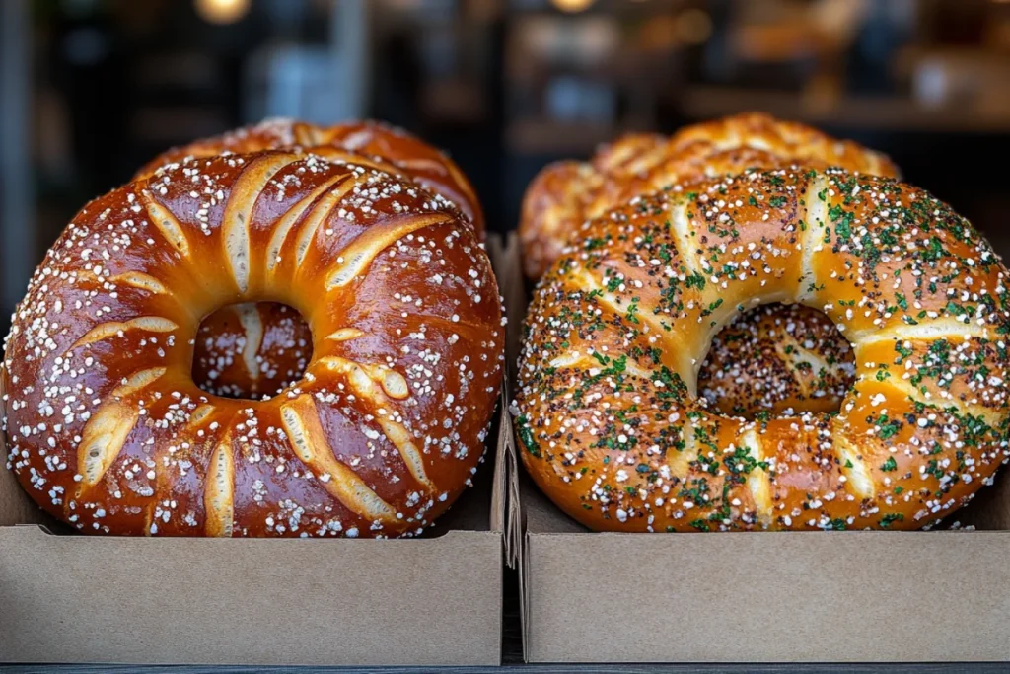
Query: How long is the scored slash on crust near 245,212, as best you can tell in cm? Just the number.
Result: 4.0
